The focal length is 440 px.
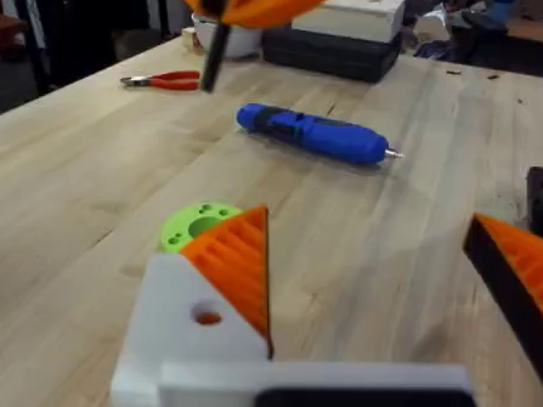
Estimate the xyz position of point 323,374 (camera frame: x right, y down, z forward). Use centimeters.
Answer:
(1.2, 4.1, 10.6)

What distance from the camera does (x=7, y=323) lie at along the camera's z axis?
0.342 m

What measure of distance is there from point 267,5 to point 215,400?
107 mm

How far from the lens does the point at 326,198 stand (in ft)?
1.628

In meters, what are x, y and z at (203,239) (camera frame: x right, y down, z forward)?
(-0.026, 0.014, 0.170)

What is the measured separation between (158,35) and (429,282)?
237.2 centimetres

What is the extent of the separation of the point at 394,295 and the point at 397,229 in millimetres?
94

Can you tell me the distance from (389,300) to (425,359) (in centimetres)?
5.8

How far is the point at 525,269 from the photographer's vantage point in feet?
0.570

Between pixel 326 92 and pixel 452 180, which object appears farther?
pixel 326 92

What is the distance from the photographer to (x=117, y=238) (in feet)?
1.401

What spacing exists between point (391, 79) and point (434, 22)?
0.905 meters

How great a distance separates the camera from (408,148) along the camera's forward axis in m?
0.600

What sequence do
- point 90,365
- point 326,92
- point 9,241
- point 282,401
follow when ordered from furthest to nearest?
point 326,92, point 9,241, point 90,365, point 282,401

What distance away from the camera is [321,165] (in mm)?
555

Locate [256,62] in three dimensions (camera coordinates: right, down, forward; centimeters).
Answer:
(-2.8, -27.3, 85.9)

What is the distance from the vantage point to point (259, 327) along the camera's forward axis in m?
0.141

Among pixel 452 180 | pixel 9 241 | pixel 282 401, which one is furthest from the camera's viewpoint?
pixel 452 180

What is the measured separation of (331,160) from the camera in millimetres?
564

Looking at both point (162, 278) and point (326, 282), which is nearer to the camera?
point (162, 278)

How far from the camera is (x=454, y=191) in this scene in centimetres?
51.8

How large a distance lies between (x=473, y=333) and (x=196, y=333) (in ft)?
0.974

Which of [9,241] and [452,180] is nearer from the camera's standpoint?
[9,241]
